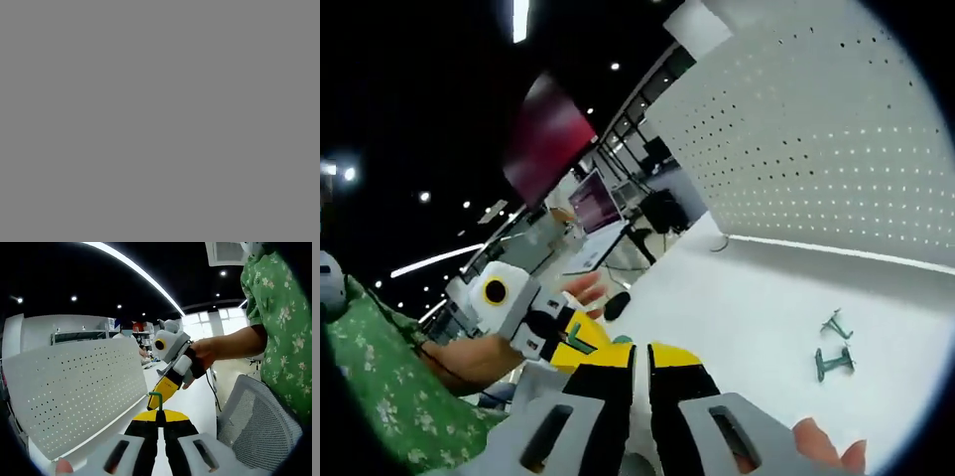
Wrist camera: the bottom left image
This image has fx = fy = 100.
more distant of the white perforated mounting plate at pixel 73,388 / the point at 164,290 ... point at 164,290
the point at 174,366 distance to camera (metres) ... 0.16
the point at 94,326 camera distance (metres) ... 2.71
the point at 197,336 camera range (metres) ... 5.30
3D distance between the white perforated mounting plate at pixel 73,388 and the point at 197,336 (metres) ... 5.77
